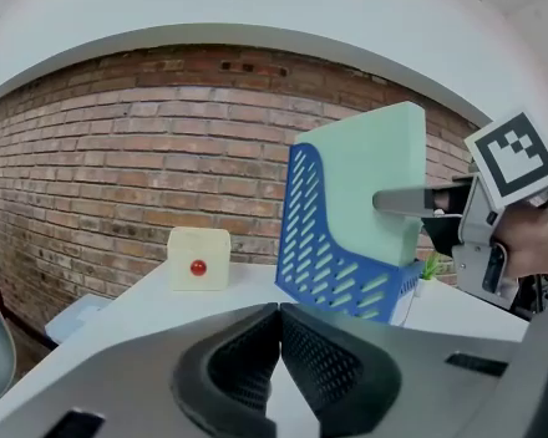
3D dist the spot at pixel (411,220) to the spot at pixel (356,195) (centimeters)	8.1
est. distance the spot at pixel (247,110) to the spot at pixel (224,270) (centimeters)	47.6
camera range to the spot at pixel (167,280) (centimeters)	36.0
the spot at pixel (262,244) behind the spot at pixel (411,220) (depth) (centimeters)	38.5
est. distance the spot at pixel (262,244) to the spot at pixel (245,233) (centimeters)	6.1
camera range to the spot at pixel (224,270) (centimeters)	34.7
